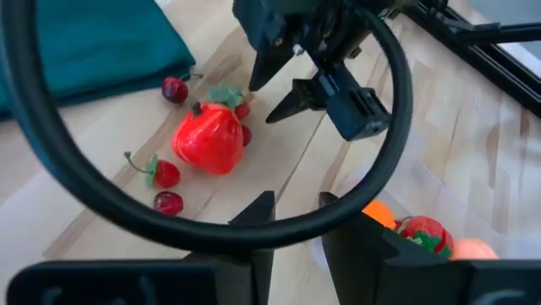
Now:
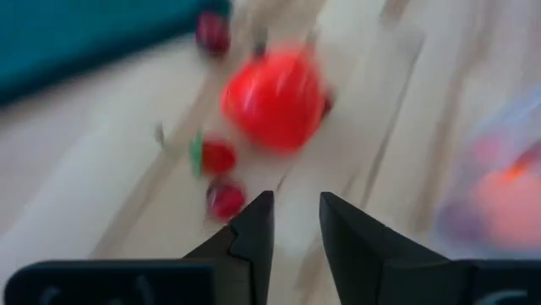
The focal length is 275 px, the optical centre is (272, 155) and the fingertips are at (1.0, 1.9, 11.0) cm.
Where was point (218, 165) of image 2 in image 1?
[166, 181]
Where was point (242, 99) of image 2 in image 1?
[187, 140]
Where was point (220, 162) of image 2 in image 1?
[168, 178]
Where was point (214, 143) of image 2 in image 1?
[165, 165]
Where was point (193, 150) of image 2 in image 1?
[149, 168]
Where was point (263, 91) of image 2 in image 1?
[202, 136]
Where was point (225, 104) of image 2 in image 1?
[174, 143]
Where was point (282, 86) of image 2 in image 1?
[215, 135]
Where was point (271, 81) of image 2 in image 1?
[208, 131]
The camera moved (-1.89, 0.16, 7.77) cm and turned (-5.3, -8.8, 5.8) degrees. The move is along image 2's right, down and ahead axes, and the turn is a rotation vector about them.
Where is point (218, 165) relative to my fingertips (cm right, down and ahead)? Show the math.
Same point in image 1: (166, 181)
Lens distortion: small
With the camera's turn undone = (166, 181) rotated by (5.3, 8.8, -5.8) degrees = (214, 163)
Parallax in x = 214 - 218 = -4 px, too small to triangulate
Depth by eye ~ 15.9 cm
Right of the camera = (x - centre x) * depth / focal length = (218 - 272) * 15.9 / 275 = -3.1 cm
Down from the camera = (y - centre y) * depth / focal length = (165 - 155) * 15.9 / 275 = 0.6 cm
Offset = (right, down, depth) - fingertips = (-3.1, 0.6, 15.9) - (1.0, 1.9, 11.0) = (-4.1, -1.3, 4.9) cm
Would closing now pinch that exact spot? no
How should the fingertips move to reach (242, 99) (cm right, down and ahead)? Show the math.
Same point in image 1: (187, 140)
Lens distortion: small
With the camera's turn undone = (187, 140) rotated by (5.3, 8.8, -5.8) degrees = (229, 122)
Parallax in y = 122 - 99 = 23 px
Pixels from centre = 122 - 155 = -33 px
Depth = (focal length * move down - pixels from centre * move ahead) / parallax = (275 * 0.16 - (-33) * 7.77) / 23 = (44 - (-256.41)) / 23 = 300.41 / 23 = 13.1 cm
Right of the camera = (x - centre x) * depth / focal length = (242 - 272) * 13.1 / 275 = -1.4 cm
Down from the camera = (y - centre y) * depth / focal length = (99 - 155) * 13.1 / 275 = -2.7 cm
Offset = (right, down, depth) - fingertips = (-1.4, -2.7, 13.1) - (1.0, 1.9, 11.0) = (-2.4, -4.6, 2.1) cm
Would closing now pinch that exact spot? no
